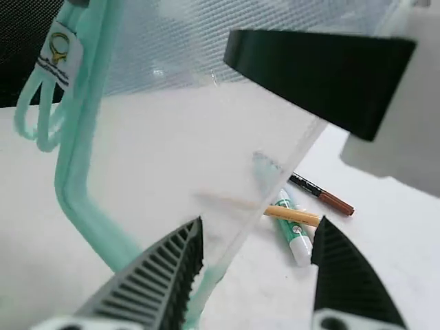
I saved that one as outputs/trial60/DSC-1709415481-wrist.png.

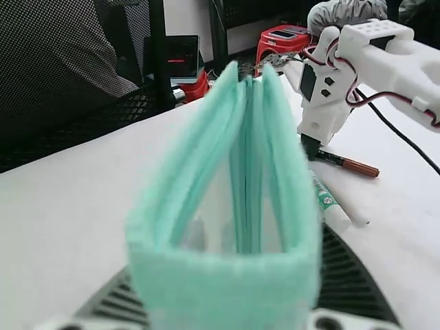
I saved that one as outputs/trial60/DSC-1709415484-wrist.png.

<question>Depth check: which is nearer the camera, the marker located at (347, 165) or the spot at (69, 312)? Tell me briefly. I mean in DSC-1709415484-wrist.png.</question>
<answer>The spot at (69, 312) is the nearer one.</answer>
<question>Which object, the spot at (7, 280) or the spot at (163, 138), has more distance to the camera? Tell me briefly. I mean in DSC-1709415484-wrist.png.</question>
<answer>The spot at (163, 138), I'd say.</answer>
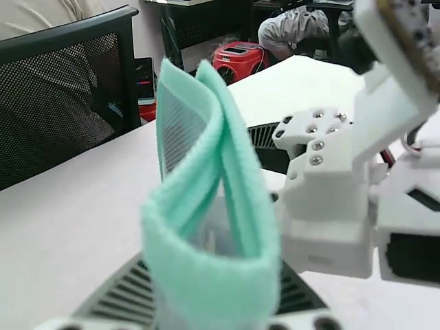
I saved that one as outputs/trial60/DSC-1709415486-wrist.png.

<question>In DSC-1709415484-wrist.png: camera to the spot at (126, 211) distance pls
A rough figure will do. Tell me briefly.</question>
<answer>I'd estimate 13 inches.</answer>
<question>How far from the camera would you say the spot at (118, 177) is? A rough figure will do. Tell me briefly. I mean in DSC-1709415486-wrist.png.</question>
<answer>Depth: 17 inches.</answer>
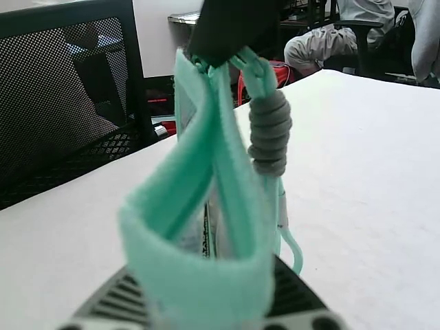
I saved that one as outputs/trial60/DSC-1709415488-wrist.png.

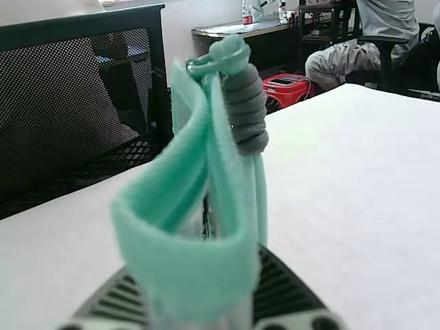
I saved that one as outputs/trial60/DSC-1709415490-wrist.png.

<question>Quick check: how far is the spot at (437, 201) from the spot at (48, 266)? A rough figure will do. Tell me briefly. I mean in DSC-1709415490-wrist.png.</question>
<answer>roughly 17 inches</answer>
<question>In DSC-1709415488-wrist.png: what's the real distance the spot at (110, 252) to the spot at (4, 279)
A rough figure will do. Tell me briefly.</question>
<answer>About 4 inches, straight-line.</answer>
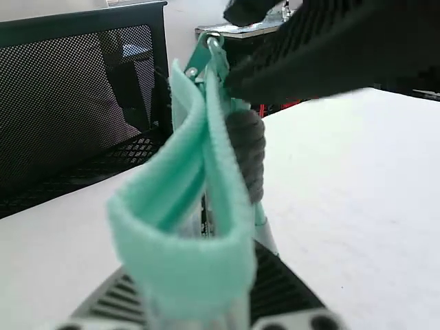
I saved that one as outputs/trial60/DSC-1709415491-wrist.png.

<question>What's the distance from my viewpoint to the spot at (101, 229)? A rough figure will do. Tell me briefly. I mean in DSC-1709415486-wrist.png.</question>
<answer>Maybe 14 inches.</answer>
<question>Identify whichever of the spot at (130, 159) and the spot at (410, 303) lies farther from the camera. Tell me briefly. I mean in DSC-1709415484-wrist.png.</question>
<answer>The spot at (130, 159) is the farther one.</answer>
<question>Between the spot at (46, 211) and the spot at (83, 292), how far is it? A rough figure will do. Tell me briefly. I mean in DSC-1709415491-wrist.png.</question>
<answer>My estimate is 7 inches.</answer>
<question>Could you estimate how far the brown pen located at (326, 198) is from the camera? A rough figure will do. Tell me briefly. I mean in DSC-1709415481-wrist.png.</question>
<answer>Approximately 13 inches.</answer>
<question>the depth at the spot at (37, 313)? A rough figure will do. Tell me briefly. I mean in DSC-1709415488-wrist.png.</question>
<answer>Roughly 10 inches from the viewpoint.</answer>
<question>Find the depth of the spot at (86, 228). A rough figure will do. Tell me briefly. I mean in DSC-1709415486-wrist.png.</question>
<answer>14 inches, roughly.</answer>
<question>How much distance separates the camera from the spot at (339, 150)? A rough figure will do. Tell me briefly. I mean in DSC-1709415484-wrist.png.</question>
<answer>Depth: 17 inches.</answer>
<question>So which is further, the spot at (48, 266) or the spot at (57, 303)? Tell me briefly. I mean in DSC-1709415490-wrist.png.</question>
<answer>The spot at (48, 266) is farther.</answer>
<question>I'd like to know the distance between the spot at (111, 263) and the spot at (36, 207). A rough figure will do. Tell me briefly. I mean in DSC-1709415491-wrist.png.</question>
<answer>Somewhere around 7 inches.</answer>
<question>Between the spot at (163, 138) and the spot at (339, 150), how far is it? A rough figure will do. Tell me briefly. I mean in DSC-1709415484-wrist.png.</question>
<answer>It comes to 10 inches.</answer>
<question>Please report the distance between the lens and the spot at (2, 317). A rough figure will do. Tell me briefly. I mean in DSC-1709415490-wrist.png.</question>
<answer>Estimated at 11 inches.</answer>
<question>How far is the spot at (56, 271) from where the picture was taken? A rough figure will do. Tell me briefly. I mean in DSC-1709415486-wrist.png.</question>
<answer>Looks like 12 inches.</answer>
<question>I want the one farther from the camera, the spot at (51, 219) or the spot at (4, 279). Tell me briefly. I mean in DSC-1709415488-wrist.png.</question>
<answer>Farther: the spot at (51, 219)</answer>
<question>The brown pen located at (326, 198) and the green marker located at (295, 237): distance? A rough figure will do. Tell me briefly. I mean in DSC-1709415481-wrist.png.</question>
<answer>Somewhere around 3 inches.</answer>
